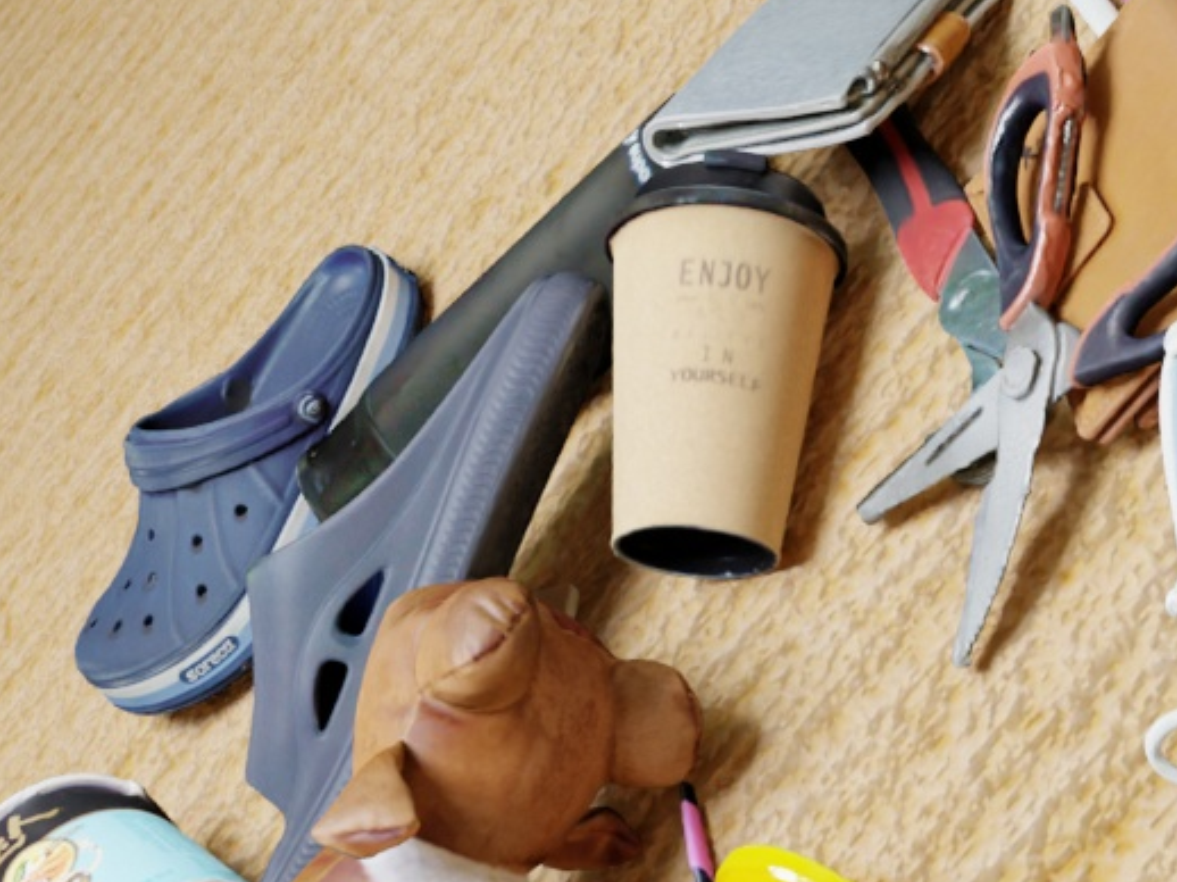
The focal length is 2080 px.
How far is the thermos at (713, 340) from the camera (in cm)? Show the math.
Edges: (727, 152), (727, 579)
Real size parallel to the image plane ≈ 15.7 cm
Apparent size = 579 - 152 = 427 px
Depth = focal length * real size / apparent size = 2080 * 15.7 / 427 = 76.5 cm
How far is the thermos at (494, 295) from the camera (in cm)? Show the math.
Edges: (306, 503), (666, 167)
Real size parallel to the image plane ≈ 20.8 cm
Apparent size = sqrt((666 - 306)^2 + (503 - 167)^2) = 492 px
Depth = focal length * real size / apparent size = 2080 * 20.8 / 492 = 87.9 cm
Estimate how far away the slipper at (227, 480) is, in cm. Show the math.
Edges: (351, 245), (117, 709)
Real size parallel to the image plane ≈ 24.8 cm
Apparent size = sqrt((351 - 117)^2 + (709 - 245)^2) = 520 px
Depth = focal length * real size / apparent size = 2080 * 24.8 / 520 = 99.2 cm
